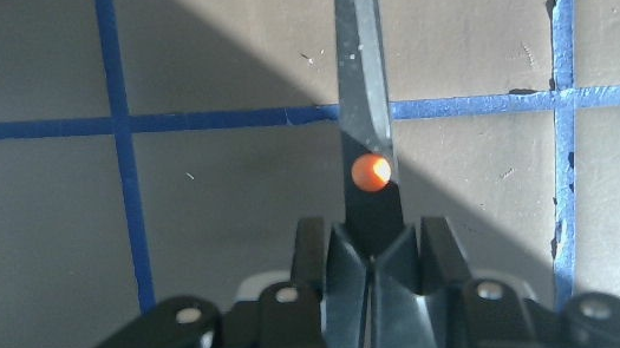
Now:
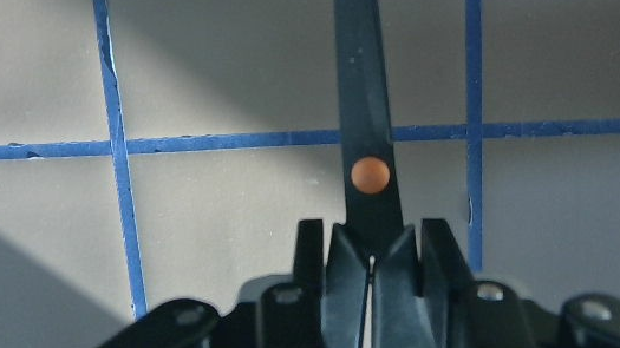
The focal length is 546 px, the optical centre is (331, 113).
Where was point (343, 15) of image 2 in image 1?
moved
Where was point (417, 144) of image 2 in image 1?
out of view
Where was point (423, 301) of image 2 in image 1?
moved
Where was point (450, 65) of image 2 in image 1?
out of view
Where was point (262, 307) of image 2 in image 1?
on the gripper
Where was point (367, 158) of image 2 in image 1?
moved
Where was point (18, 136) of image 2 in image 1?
out of view
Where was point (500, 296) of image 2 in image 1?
on the gripper
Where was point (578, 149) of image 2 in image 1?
out of view
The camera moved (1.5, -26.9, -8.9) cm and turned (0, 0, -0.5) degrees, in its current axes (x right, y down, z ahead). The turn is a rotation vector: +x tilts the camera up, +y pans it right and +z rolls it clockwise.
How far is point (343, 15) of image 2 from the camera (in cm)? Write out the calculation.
In image 1: it moved, so can't triangulate
Estimated depth ≈ 14.7 cm
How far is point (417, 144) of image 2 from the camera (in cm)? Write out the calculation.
In image 1: out of view, so can't triangulate
Estimated depth ≈ 34.9 cm
